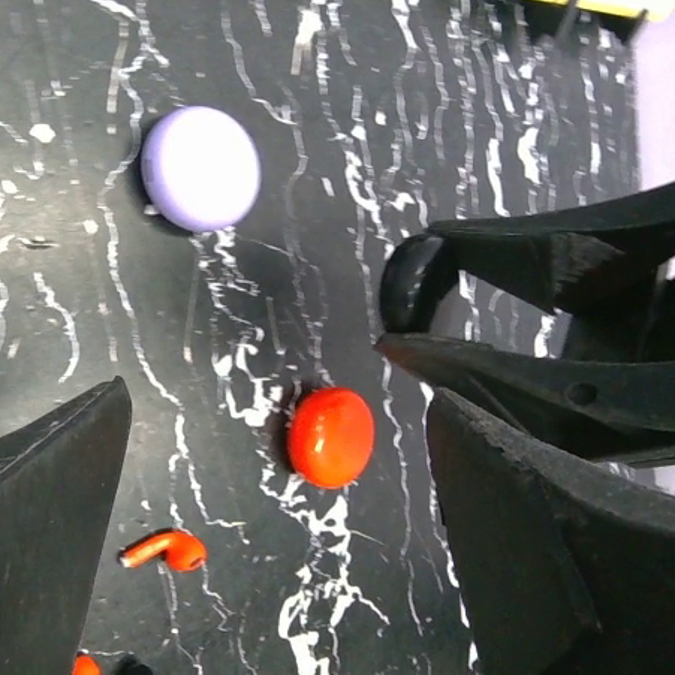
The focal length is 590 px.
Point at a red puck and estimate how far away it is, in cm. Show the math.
Pixel: (331, 436)
Edges: (330, 388), (330, 488)
Span in pixels = 488 − 388 = 100 px
Actual span ≈ 4.8 cm
Distance from the camera = focal length × actual span / span in pixels = 590 × 4.8 / 100 = 28.3 cm
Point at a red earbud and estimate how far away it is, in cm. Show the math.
Pixel: (165, 553)
Edges: (127, 546), (206, 551)
Span in pixels = √((206 − 127)² + (551 − 546)²) = 79 px
Actual span ≈ 3.2 cm
Distance from the camera = focal length × actual span / span in pixels = 590 × 3.2 / 79 = 23.9 cm
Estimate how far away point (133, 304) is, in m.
0.231
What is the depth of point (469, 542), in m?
0.112
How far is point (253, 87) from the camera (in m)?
0.267
